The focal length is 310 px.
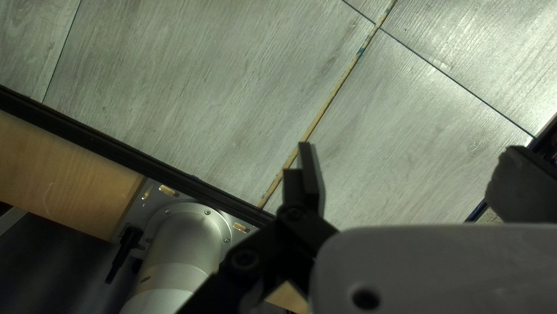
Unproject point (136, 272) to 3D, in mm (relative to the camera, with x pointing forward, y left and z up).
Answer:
(478, 214, -177)

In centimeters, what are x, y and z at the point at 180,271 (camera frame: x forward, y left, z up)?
(33.1, 10.1, -12.0)

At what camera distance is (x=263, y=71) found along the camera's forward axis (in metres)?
0.394

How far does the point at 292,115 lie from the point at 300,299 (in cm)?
32.9

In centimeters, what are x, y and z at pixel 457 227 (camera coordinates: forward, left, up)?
(8.0, -4.6, -1.8)

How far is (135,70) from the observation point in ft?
1.245

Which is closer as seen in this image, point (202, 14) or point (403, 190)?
point (202, 14)

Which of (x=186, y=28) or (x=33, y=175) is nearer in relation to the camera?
(x=186, y=28)

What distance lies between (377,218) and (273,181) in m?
0.177

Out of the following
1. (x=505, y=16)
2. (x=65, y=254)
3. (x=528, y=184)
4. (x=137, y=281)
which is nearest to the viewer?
(x=528, y=184)

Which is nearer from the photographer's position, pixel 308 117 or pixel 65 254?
pixel 308 117

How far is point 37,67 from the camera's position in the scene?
36.8cm

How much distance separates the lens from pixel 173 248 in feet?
1.181

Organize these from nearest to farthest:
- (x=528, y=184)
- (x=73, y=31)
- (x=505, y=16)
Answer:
1. (x=528, y=184)
2. (x=73, y=31)
3. (x=505, y=16)

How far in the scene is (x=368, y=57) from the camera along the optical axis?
400 mm

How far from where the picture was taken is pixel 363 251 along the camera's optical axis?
75 mm

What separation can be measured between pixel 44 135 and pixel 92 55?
0.124 metres

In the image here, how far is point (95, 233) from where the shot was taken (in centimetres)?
45.7

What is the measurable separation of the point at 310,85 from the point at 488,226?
344 mm

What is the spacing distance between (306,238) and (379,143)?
14.88 inches

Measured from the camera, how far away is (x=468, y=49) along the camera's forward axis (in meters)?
0.408

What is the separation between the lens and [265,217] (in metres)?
0.464

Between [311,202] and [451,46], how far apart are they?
39.7 centimetres
